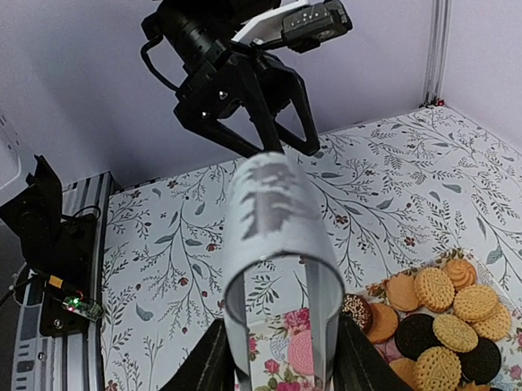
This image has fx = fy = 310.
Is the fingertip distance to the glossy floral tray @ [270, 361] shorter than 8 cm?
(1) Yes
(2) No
2
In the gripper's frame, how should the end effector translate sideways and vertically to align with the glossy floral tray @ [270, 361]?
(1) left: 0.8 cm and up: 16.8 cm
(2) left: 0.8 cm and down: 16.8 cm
2
